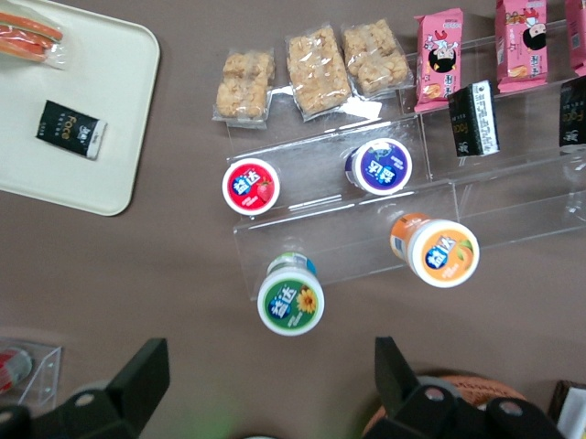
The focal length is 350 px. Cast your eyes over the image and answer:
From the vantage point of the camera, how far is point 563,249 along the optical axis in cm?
51.9

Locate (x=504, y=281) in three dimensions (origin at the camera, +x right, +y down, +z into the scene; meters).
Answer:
(0.310, 0.092, 0.524)

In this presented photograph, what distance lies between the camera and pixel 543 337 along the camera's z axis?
53.4 centimetres

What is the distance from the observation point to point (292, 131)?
0.496m

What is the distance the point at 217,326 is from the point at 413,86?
432 millimetres

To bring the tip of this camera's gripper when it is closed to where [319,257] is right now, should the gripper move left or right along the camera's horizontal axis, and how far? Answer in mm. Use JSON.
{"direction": "right", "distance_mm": 33}

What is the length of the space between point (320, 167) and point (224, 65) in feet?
0.608

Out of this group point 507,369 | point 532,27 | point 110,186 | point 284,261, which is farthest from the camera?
point 507,369

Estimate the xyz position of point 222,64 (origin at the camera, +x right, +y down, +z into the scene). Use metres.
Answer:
(-0.104, -0.216, 0.487)

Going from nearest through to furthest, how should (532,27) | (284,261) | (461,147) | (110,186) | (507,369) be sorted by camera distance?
(284,261) → (461,147) → (532,27) → (110,186) → (507,369)

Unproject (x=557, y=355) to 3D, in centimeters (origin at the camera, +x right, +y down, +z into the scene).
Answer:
(40.0, 20.9, 53.8)

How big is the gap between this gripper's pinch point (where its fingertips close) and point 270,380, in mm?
433

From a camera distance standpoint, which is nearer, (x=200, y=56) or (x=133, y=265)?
(x=200, y=56)

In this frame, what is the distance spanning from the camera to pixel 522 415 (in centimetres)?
8.6

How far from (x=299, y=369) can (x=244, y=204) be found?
1.051 feet

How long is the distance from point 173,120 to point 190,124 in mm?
25

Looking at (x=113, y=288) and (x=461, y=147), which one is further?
(x=113, y=288)

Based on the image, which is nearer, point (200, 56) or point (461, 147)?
point (461, 147)

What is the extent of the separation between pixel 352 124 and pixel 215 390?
1.475 ft

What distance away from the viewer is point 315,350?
53.5 centimetres

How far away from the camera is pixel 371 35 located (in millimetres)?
458

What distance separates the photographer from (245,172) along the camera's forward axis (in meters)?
0.335

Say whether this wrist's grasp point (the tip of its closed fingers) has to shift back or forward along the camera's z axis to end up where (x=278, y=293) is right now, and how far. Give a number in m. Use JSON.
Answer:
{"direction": "forward", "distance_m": 0.130}

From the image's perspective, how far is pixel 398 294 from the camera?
0.525m

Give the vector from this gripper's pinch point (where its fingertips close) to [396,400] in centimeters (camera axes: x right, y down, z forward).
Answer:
(4.0, 0.2, -4.8)

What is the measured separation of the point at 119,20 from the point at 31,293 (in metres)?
0.414

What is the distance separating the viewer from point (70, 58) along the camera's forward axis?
483 mm
